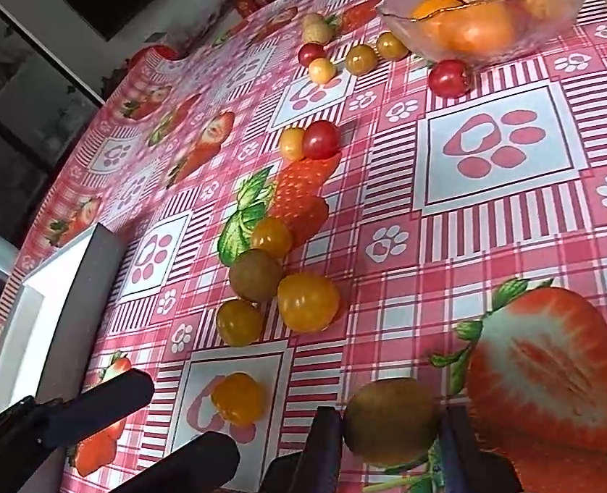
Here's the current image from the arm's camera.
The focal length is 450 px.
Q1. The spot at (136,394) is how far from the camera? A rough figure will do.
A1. 7in

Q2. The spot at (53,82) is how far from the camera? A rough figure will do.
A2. 72in

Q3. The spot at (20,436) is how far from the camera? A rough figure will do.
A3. 6in

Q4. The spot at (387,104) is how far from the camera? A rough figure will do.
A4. 10in

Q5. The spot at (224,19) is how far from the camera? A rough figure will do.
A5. 110in

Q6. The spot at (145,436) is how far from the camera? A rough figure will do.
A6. 9in

